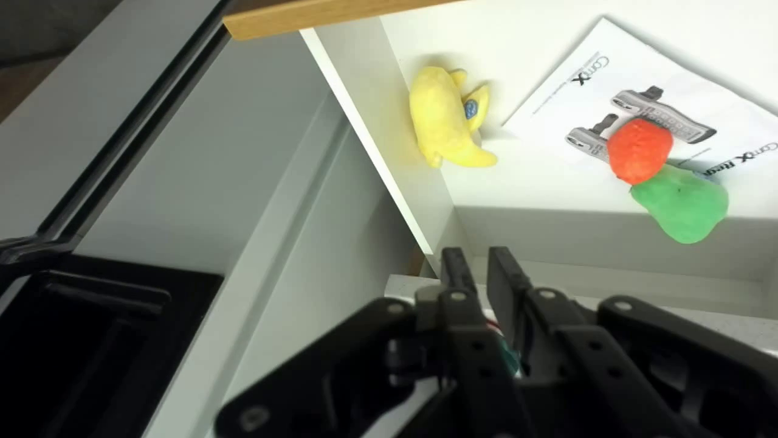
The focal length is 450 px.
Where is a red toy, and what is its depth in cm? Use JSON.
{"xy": [640, 150], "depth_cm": 36.7}
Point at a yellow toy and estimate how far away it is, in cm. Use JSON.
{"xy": [440, 118], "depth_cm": 39.3}
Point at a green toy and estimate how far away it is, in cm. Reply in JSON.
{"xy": [683, 200], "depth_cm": 37.5}
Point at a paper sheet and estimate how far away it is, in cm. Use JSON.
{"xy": [583, 79], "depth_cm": 36.6}
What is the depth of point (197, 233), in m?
0.455
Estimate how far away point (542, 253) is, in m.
0.593
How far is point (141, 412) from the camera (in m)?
0.336
